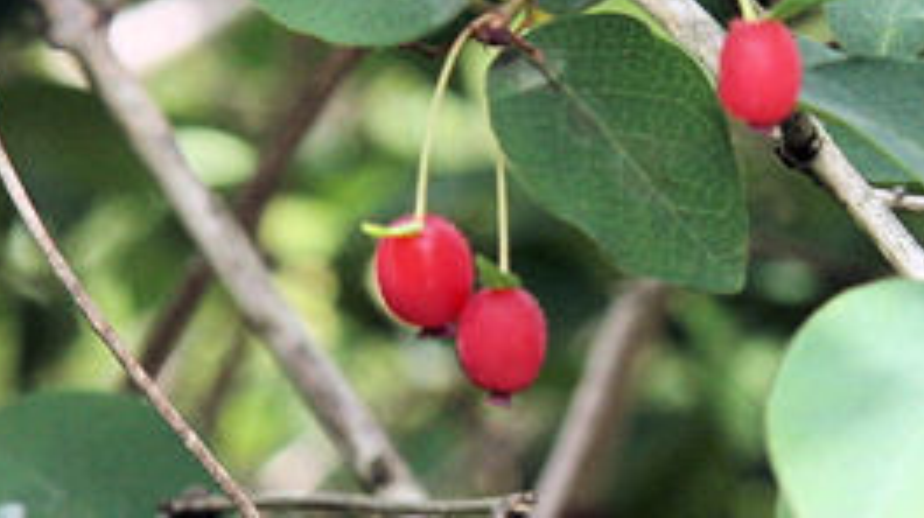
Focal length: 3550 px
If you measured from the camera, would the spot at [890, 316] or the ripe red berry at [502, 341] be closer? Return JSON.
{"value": "spot at [890, 316]"}
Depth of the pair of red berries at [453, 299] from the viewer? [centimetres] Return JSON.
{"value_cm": 37.2}
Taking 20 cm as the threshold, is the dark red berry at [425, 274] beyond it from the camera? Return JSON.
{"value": true}
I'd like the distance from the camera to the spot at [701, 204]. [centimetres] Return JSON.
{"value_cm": 36.3}
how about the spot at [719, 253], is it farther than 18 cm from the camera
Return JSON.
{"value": true}
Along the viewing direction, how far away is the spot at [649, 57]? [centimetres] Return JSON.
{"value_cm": 36.1}
